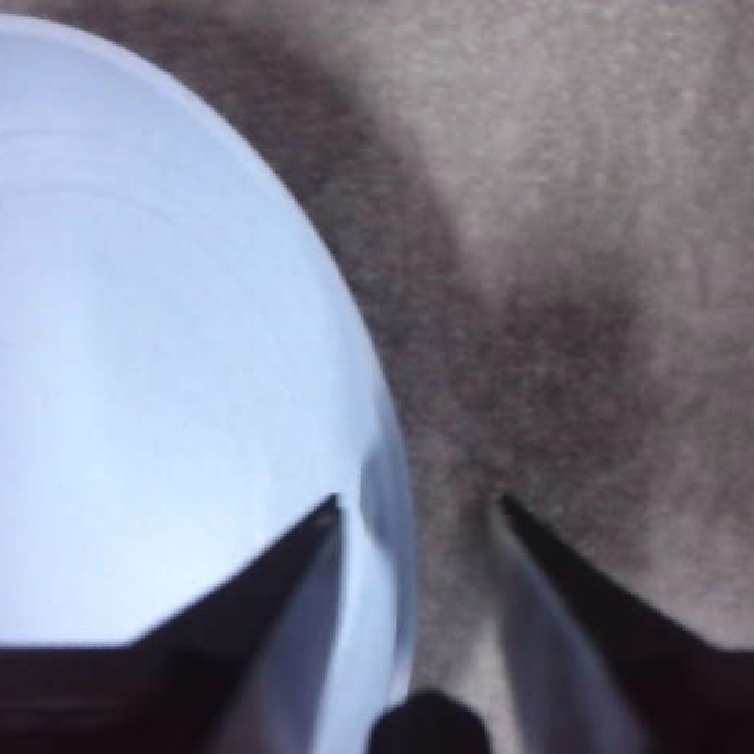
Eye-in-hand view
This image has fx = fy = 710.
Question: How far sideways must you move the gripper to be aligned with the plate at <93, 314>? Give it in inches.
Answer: left by 2.7

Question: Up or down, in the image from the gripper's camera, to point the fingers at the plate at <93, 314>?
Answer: up

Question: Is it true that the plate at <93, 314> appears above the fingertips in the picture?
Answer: Yes

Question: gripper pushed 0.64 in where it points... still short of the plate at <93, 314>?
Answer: Yes

